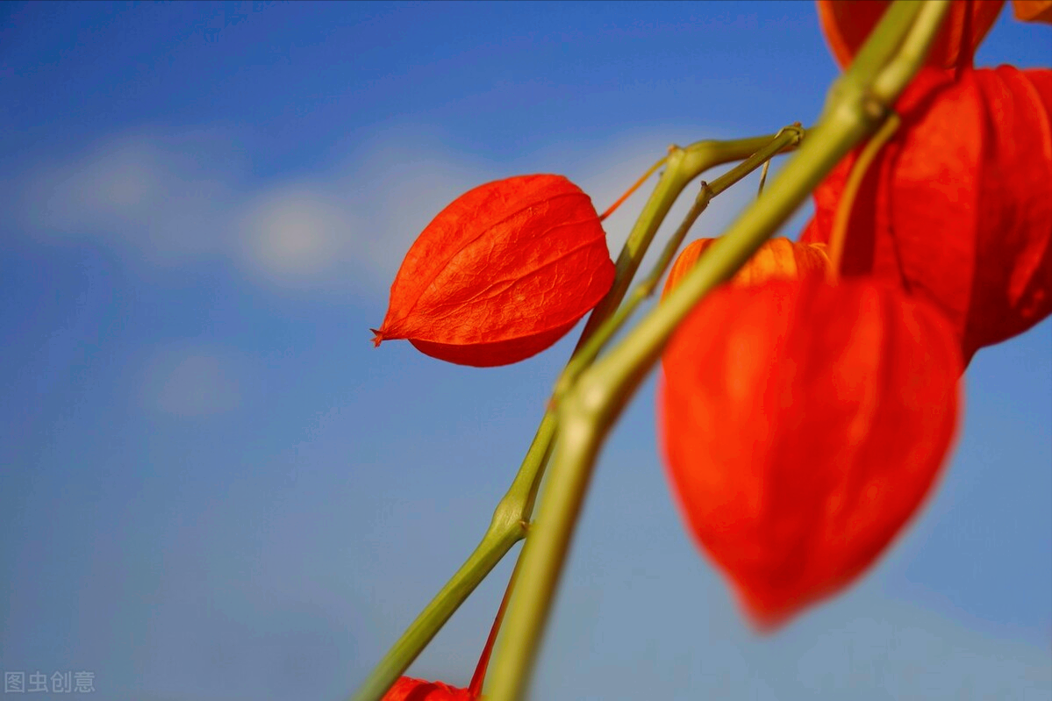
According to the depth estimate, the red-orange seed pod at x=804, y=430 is 8.6 inches from the camera.
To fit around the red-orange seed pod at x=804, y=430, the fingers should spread 1.6 inches.
